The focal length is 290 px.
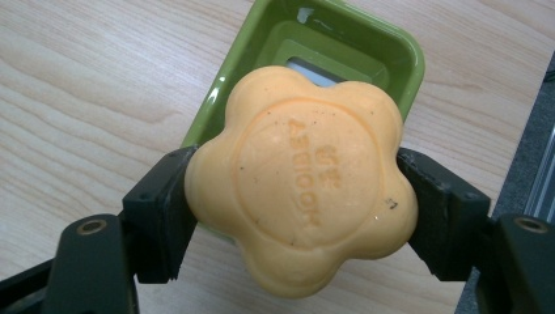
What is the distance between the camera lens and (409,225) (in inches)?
2.87

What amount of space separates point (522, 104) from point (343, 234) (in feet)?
0.614

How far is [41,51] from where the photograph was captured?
169 millimetres

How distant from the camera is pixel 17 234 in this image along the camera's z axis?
6.24 inches

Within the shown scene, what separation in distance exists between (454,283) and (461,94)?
0.114 metres

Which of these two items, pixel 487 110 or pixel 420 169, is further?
pixel 487 110

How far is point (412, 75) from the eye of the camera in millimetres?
138

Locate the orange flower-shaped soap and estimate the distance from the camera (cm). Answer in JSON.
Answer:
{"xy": [301, 177], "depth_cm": 6.4}

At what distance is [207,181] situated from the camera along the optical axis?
70 mm

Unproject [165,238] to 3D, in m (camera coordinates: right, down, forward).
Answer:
(-0.027, 0.020, 0.069)

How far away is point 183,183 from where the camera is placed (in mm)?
80

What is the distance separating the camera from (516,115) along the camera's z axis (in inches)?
7.00

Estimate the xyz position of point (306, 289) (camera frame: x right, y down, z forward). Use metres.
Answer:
(0.007, 0.031, 0.067)

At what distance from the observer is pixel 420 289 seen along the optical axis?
0.164m

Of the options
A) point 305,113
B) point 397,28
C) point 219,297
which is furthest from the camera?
point 219,297

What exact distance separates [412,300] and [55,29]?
266 mm

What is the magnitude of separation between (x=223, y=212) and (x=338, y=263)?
1.20 inches

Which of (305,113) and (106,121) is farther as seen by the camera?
(106,121)
